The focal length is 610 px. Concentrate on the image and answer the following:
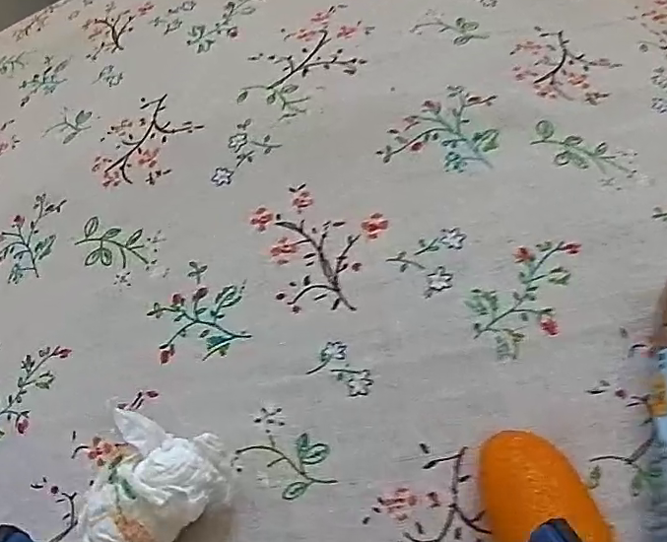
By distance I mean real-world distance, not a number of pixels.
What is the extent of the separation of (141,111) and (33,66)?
0.422 ft

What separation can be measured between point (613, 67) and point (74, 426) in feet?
0.940

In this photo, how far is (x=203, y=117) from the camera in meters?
0.276

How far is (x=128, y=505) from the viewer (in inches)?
6.50

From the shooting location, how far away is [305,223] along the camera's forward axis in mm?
239

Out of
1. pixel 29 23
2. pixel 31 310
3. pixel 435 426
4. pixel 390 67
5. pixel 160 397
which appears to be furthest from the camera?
pixel 29 23

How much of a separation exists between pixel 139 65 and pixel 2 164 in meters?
0.093

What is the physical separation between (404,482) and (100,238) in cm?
16.6

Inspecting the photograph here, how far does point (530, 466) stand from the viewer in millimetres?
155

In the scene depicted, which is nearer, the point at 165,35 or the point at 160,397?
the point at 160,397

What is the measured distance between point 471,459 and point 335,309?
7.1 cm

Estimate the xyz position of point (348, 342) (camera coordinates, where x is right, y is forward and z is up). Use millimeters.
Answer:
(5, 208, -24)

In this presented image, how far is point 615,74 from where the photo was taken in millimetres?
259

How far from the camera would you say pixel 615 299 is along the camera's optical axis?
19.8 centimetres

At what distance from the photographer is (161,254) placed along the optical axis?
0.800ft

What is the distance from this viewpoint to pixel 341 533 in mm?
173

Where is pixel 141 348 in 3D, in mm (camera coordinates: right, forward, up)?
(-73, 222, -29)

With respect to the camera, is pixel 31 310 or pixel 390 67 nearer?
pixel 31 310

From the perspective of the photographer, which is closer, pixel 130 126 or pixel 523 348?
pixel 523 348

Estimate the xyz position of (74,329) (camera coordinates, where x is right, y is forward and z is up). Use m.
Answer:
(-0.106, 0.233, -0.022)

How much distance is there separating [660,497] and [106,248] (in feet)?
0.757

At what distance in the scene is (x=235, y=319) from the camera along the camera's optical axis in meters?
0.221

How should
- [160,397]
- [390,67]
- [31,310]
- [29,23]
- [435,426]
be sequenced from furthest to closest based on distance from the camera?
[29,23], [390,67], [31,310], [160,397], [435,426]
